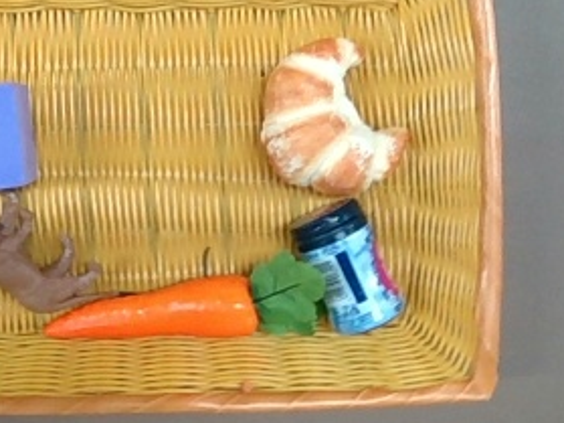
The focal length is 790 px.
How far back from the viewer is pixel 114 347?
1.660ft

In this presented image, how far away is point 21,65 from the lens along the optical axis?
1.648 ft

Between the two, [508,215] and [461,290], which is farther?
[508,215]

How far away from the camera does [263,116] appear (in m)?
0.522

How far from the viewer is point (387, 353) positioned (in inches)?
20.47

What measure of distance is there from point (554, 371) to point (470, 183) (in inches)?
6.23

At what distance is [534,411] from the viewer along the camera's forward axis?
559 mm

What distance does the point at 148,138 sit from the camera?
1.693ft

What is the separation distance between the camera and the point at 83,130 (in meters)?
0.510

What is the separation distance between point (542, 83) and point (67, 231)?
32.9cm

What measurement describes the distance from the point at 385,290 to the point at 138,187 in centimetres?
17.3

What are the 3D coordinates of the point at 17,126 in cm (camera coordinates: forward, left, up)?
(45.4, 15.8, 5.1)

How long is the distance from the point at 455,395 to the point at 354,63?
0.216m

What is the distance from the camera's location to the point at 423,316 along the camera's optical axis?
0.535 meters

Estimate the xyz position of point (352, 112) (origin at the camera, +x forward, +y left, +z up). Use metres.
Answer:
(0.501, -0.042, 0.061)

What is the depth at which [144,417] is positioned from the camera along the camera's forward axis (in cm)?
52.8

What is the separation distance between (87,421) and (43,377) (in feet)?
0.205

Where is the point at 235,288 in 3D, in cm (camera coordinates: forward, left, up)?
(50.1, 3.1, -4.9)

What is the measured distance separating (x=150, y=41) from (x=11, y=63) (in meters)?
0.093

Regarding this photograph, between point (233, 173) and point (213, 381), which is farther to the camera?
point (233, 173)
